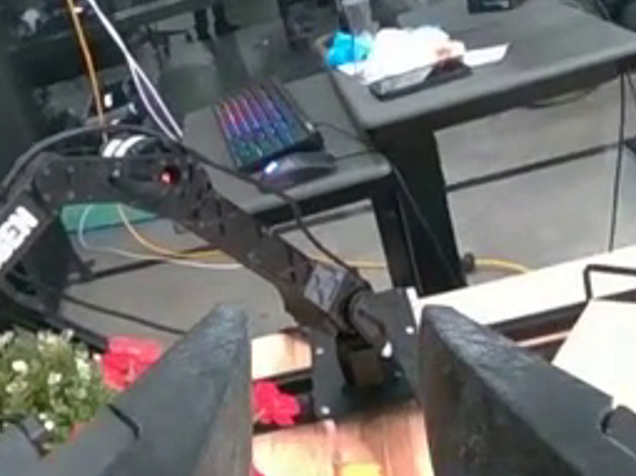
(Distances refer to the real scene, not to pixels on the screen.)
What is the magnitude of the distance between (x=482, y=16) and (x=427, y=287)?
571 mm

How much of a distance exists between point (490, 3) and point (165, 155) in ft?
3.861

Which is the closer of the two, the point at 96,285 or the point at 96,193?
the point at 96,193

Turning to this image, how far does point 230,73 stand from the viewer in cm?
352.1

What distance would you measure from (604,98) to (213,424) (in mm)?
3922

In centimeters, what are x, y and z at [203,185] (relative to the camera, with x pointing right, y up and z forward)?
(-9.6, 4.4, 66.9)

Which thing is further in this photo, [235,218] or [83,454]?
[235,218]

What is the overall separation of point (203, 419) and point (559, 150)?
347.0 centimetres

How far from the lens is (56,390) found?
0.710 m

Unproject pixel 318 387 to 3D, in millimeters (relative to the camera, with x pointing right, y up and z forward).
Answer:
(-1, -162, 893)

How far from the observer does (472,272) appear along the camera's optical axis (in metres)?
2.743

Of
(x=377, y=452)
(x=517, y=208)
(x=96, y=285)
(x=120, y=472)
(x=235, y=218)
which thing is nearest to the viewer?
(x=120, y=472)

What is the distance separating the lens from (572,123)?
11.782ft

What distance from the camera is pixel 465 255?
284.9 cm

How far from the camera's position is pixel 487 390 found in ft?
0.267

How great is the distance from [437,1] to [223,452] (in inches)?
70.97

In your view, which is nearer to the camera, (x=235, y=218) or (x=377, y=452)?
(x=235, y=218)

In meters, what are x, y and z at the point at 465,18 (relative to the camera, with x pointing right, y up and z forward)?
(0.293, 0.441, 1.617)

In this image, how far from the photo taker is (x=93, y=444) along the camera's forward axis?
68 mm

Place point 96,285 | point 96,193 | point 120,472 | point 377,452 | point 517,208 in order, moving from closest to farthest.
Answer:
point 120,472 < point 96,193 < point 377,452 < point 517,208 < point 96,285

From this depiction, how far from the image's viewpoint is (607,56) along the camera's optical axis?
1259 mm

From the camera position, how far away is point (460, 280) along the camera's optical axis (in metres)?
1.440

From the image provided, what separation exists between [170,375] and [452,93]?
1.242 meters
